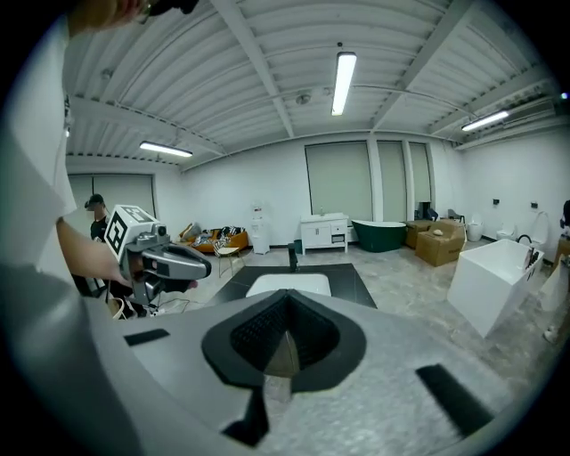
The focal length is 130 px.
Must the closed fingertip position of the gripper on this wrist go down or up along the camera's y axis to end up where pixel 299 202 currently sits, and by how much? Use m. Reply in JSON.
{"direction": "up", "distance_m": 0.571}

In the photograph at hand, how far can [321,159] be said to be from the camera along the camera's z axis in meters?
3.052

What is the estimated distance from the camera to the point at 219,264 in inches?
105.67

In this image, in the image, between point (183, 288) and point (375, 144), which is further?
point (375, 144)

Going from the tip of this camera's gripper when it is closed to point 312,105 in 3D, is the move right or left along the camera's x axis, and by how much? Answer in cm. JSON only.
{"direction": "right", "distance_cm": 46.8}

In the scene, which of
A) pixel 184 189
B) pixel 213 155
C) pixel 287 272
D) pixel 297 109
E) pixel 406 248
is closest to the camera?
pixel 287 272

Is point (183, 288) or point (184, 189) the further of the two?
point (184, 189)

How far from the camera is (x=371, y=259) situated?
7.390ft

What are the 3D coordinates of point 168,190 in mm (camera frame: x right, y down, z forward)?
(-3695, -1056, 3387)

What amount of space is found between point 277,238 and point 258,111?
2840 millimetres

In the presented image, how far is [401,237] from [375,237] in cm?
69.4

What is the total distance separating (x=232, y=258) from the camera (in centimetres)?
311.2

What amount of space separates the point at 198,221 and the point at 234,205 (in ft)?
5.139

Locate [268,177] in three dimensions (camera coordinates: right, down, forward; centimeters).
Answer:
(-45.1, -116.9, 330.4)

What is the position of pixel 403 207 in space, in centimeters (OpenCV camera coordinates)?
(296.7, -42.3, 279.1)

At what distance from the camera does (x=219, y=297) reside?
635 millimetres

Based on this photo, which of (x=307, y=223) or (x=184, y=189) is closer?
(x=307, y=223)

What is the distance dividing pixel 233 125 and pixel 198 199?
8.729 feet

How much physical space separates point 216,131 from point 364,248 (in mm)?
4083

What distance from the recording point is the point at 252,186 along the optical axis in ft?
11.208

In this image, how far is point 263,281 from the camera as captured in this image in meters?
0.793

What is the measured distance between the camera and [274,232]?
3.483 m

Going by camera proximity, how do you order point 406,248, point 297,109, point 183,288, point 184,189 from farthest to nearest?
point 184,189
point 406,248
point 297,109
point 183,288

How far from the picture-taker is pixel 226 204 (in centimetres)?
364.5

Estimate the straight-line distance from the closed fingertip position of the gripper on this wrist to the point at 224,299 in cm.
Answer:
69.4

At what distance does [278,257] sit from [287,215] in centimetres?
106.0

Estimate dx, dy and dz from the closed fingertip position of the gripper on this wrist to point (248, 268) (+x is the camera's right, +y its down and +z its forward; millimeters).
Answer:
(-274, 284, 859)
